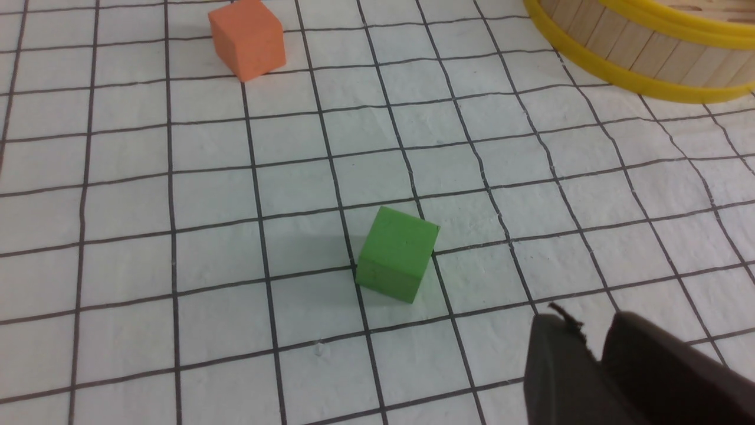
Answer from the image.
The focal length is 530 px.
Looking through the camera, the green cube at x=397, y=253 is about 11 inches away.
